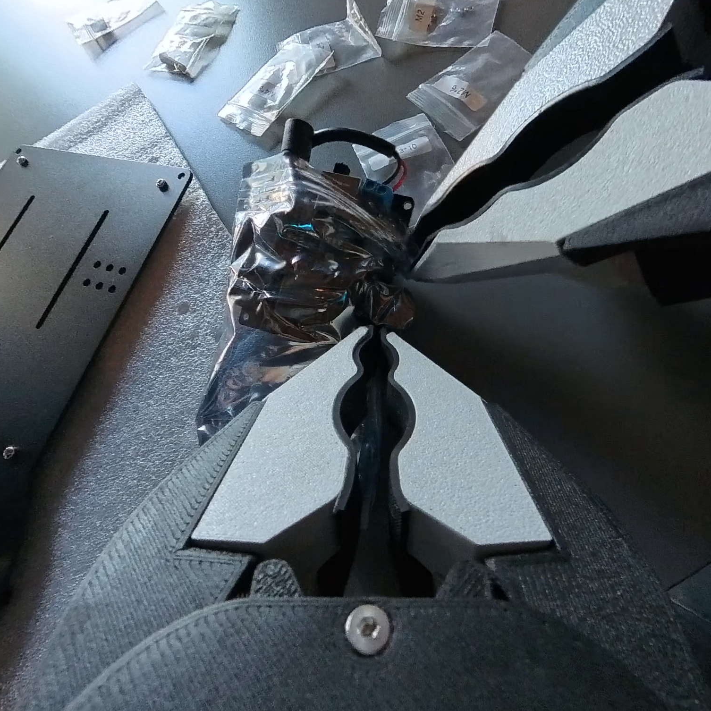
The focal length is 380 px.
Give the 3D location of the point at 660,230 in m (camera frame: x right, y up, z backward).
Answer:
(0.065, 0.027, -0.077)

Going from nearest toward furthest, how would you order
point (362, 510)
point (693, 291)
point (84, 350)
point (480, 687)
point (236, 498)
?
point (480, 687) < point (236, 498) < point (693, 291) < point (362, 510) < point (84, 350)

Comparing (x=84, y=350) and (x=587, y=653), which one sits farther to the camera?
(x=84, y=350)

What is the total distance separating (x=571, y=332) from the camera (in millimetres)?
141

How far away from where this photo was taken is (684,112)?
0.255ft

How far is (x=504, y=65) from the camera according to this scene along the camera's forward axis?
0.627ft

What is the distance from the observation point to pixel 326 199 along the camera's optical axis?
5.54 inches

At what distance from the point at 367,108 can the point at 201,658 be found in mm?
231

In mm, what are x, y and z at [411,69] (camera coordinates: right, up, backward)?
(31, 153, -207)

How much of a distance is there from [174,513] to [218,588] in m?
0.018

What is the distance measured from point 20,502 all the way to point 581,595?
0.660 feet

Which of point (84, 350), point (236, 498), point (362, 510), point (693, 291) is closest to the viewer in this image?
point (236, 498)

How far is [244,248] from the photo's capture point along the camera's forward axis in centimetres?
15.3

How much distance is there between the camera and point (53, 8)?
311 mm

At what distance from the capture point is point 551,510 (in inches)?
2.61

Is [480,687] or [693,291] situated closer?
[480,687]

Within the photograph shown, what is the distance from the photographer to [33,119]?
26.8 centimetres

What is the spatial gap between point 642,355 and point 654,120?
0.270 ft

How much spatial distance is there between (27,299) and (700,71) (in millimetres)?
266

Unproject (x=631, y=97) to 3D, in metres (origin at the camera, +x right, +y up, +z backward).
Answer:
(0.073, 0.067, -0.096)

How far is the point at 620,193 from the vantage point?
85 mm

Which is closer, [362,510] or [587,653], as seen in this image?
[587,653]

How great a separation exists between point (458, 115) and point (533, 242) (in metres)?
0.122
